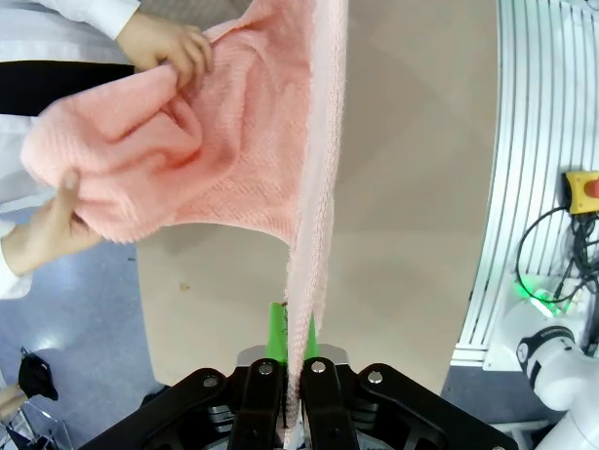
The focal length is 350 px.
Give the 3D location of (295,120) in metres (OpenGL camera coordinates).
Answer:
(-0.006, 0.146, -0.481)

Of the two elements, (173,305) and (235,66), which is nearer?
(235,66)

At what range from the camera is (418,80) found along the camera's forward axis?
1.536 ft

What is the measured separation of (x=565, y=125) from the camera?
552mm

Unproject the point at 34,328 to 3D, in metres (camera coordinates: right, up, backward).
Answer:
(-1.980, -0.769, -2.042)

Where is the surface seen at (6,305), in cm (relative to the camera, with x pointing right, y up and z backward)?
(-234.2, -63.3, -208.0)

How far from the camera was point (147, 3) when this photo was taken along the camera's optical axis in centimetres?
50.3

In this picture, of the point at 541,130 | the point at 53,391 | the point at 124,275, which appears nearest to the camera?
the point at 541,130

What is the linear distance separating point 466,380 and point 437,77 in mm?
1658

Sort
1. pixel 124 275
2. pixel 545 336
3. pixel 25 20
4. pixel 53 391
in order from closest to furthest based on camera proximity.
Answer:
pixel 25 20, pixel 545 336, pixel 124 275, pixel 53 391

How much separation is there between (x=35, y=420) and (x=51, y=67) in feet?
12.37

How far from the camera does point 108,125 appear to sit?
37.6cm

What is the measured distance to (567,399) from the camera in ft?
1.30

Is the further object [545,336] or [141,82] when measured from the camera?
[545,336]

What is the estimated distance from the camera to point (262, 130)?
49.4cm

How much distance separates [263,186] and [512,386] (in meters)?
1.85

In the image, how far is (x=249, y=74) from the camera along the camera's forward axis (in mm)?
466

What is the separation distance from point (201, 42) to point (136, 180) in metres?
0.21

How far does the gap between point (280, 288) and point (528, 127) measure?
22.11 inches

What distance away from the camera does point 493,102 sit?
45.4 centimetres

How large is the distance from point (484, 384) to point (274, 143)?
176.2 cm

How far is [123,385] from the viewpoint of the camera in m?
1.96

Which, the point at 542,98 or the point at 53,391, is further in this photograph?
the point at 53,391
